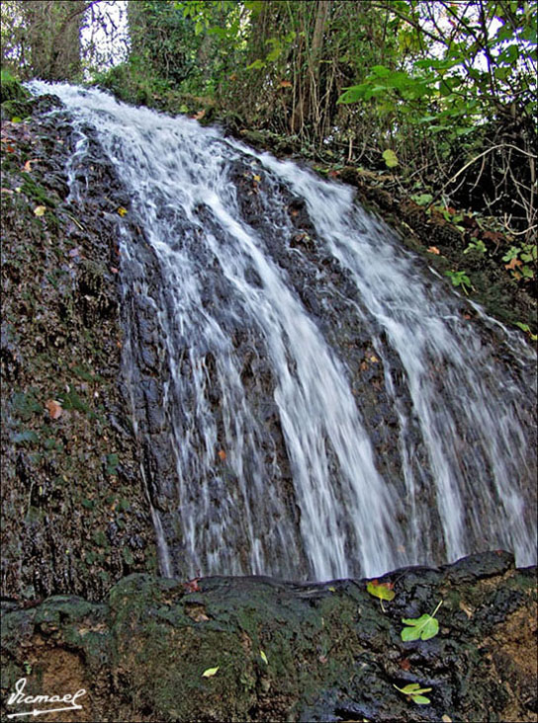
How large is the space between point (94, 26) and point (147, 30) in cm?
113

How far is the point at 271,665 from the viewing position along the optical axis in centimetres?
186

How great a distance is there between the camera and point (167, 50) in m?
9.55

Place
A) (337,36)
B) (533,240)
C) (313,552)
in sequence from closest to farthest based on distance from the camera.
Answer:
(313,552), (533,240), (337,36)

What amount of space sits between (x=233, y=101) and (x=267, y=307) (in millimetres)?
5395

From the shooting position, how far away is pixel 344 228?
206 inches

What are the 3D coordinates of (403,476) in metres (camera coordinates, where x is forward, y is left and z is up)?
(3.39, -0.84, -0.72)

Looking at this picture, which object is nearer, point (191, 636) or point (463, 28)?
point (191, 636)

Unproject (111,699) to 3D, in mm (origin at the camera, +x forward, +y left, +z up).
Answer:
(1662, 481, -1033)

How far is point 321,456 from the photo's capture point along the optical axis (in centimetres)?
315

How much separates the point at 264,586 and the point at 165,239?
8.55ft

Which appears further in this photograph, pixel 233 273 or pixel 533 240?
pixel 533 240

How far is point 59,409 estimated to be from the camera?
2.59 m

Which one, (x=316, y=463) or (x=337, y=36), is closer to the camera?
(x=316, y=463)

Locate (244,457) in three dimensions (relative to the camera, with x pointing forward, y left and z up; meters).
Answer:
(2.97, 0.13, -0.53)

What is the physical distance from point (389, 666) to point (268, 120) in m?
7.08

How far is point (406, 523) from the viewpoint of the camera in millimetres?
3225

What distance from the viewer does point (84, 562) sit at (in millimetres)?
2287

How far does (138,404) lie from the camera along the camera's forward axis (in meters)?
2.86

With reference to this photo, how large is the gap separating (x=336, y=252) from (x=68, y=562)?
11.1 ft

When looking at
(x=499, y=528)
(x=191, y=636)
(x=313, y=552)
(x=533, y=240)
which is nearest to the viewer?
(x=191, y=636)

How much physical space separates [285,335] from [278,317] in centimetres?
18

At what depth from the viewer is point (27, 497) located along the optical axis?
7.61ft
